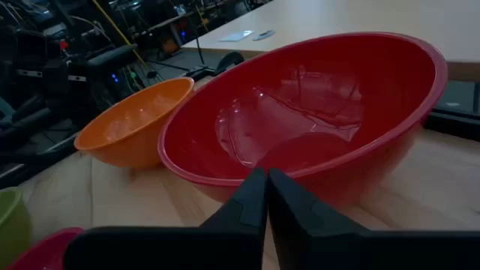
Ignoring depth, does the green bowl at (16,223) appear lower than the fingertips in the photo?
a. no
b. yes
b. yes
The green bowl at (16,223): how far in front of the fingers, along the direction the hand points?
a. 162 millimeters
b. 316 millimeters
a. 162 millimeters
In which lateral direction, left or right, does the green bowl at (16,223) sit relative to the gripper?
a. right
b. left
b. left
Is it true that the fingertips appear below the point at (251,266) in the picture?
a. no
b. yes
a. no
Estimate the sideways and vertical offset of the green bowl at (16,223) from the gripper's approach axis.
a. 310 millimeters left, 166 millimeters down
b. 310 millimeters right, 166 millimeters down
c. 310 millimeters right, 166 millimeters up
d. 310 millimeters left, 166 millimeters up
a. 310 millimeters left, 166 millimeters down
